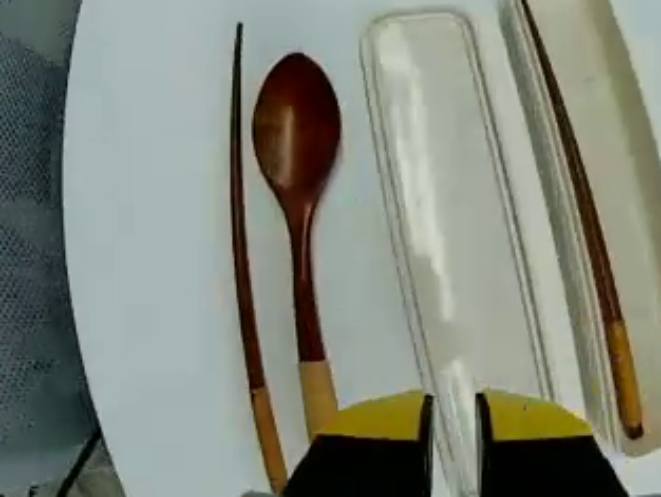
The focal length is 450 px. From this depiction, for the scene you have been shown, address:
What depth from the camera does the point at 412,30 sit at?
19.8 cm

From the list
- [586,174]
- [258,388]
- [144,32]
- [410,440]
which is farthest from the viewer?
[144,32]

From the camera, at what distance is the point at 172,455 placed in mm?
205

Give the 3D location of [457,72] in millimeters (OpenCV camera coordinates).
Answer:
(58, -83, 194)

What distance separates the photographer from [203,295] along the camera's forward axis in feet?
0.674

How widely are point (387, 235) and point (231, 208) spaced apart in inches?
2.88

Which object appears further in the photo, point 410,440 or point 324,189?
point 324,189

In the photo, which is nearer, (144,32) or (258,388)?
(258,388)

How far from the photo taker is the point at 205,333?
204 millimetres

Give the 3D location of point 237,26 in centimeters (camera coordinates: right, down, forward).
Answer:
(-5.4, -11.2, 21.1)

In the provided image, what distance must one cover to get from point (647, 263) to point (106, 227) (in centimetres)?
26.5

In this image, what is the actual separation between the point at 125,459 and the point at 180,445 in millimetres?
42

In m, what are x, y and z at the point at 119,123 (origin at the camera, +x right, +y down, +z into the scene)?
(-0.118, -0.062, 0.218)

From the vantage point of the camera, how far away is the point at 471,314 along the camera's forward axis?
7.38 inches

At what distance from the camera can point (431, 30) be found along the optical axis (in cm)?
19.7

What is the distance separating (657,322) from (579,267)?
1.89 inches

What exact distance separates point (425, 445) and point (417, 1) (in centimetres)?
20.3

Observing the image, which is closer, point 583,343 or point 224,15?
point 583,343

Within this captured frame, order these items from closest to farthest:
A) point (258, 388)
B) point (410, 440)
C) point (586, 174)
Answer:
point (410, 440) < point (586, 174) < point (258, 388)

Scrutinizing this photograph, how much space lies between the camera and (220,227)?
0.206m

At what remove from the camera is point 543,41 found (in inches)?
6.99

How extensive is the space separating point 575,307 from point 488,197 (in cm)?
6.5

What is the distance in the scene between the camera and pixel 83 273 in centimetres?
21.6
